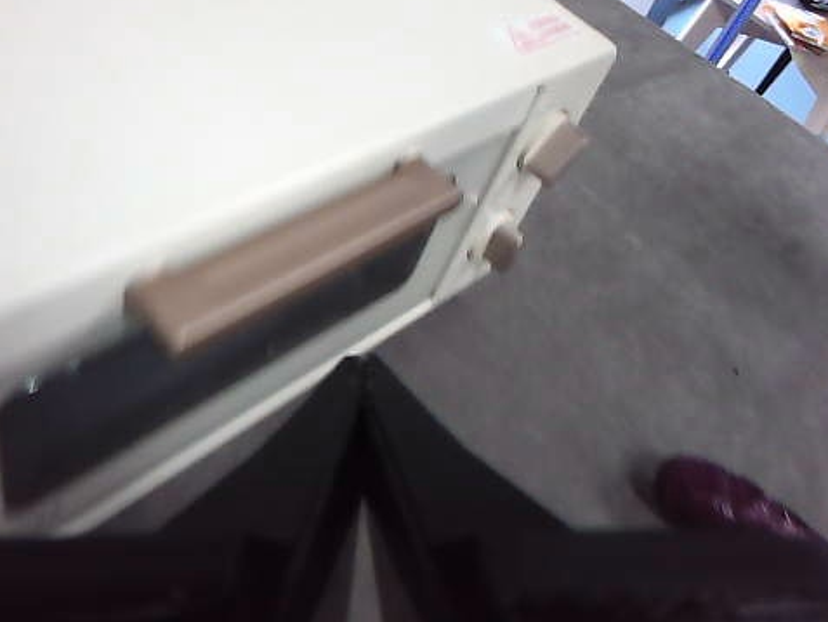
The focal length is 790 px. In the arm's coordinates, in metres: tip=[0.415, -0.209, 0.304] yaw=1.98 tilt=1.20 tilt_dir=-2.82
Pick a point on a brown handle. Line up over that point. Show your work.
Brown handle: pixel (195, 304)
Spot straight below the gripper: (286, 618)
Gap right in the picture ≈ -0.033 m
Gap up in the picture ≈ 0.092 m
Picture right, in the arm's axes = (cos(yaw), sin(yaw)) = (cos(1.98), sin(1.98)) = (-0.398, 0.917)
Picture up, in the arm's axes = (-sin(yaw), cos(yaw)) = (-0.917, -0.398)
Move = gap right * picture right + gap up * picture up = -0.033 * (-0.398, 0.917) + 0.092 * (-0.917, -0.398) = (-0.071, -0.067) m
Goal = tip + move = (0.415, -0.209) + (-0.071, -0.067) = (0.344, -0.276) m
Length of the move = sqrt((-0.071)^2 + (-0.067)^2) = 0.098 m
Already lined up (within 0.02 m)? 0.098 >= 0.02, so no
